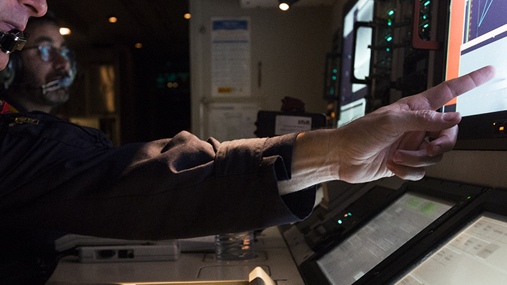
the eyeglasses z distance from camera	1.6 m
